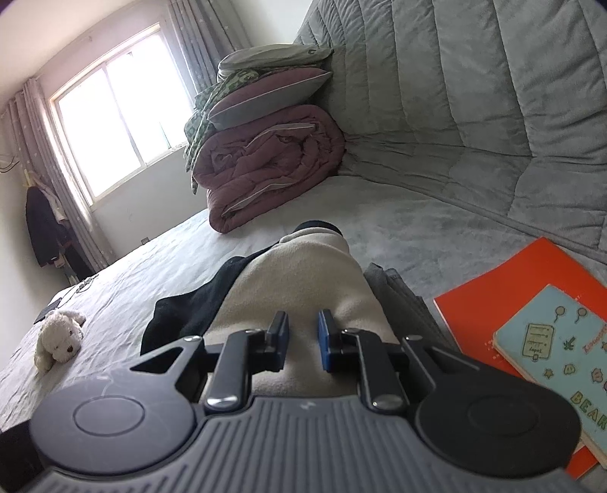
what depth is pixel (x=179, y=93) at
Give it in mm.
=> 2147 mm
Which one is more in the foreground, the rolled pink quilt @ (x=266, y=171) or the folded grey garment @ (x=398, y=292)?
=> the folded grey garment
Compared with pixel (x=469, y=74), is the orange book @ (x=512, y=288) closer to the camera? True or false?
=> true
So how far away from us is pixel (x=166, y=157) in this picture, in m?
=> 2.209 m
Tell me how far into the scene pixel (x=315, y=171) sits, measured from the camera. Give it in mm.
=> 880 mm
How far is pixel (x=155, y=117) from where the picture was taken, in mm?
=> 2171 mm
